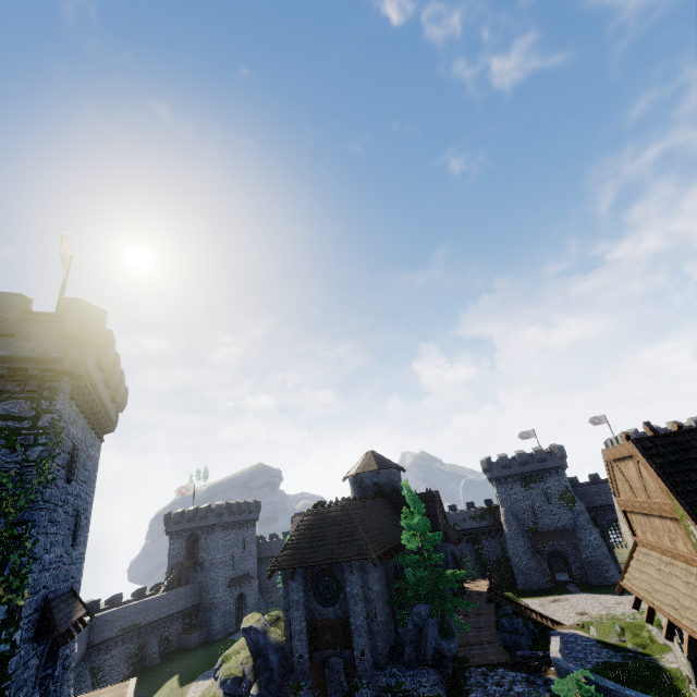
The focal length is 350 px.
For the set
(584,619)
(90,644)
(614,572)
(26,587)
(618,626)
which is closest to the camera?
(26,587)

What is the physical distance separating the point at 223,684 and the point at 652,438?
2561 centimetres

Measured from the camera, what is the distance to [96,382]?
17.3 m

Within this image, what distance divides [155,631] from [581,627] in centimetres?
4791

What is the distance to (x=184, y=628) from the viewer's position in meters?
47.7

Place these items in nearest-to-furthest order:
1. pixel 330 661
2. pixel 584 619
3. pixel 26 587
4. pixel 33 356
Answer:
pixel 26 587 < pixel 33 356 < pixel 330 661 < pixel 584 619

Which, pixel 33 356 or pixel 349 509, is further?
pixel 349 509

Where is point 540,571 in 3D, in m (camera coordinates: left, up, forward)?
(-25.75, -29.84, 46.69)

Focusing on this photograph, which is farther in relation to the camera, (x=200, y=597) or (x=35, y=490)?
(x=200, y=597)

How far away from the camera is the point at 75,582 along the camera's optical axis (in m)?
17.6

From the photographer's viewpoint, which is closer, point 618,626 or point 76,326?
point 76,326

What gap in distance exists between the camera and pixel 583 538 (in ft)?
152

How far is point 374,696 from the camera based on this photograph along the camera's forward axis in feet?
59.4

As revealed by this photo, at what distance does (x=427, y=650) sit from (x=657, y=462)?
52.3 feet

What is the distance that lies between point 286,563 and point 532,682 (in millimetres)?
13922

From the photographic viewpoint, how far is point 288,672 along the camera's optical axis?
20250 mm

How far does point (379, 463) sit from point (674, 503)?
28401 mm

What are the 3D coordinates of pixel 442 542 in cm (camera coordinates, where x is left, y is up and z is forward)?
(-811, -1673, 3000)

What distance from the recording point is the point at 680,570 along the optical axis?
29.8 feet

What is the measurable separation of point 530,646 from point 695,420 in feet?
138

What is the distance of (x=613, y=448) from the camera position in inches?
448

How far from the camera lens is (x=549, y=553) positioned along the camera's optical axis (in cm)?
4825

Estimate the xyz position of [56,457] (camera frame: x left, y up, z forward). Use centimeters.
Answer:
(1147, -429, 1366)
